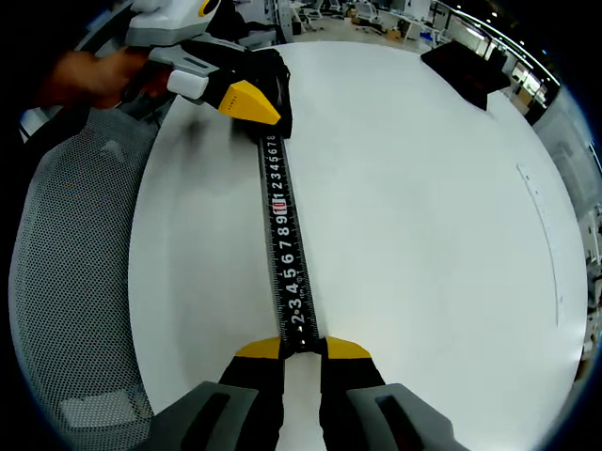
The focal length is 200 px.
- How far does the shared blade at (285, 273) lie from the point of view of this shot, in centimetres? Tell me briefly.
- Looking through the camera, the shared blade at (285, 273) is about 12.0 centimetres away.
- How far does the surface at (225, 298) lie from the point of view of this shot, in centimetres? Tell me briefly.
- Looking through the camera, the surface at (225, 298) is about 13.8 centimetres away.
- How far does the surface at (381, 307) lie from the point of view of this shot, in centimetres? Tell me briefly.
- Looking through the camera, the surface at (381, 307) is about 13.0 centimetres away.
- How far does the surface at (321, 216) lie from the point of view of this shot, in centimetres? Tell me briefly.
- Looking through the camera, the surface at (321, 216) is about 15.4 centimetres away.
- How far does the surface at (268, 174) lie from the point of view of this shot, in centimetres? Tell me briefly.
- Looking through the camera, the surface at (268, 174) is about 14.5 centimetres away.
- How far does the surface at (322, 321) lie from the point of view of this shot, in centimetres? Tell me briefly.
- Looking through the camera, the surface at (322, 321) is about 13.0 centimetres away.
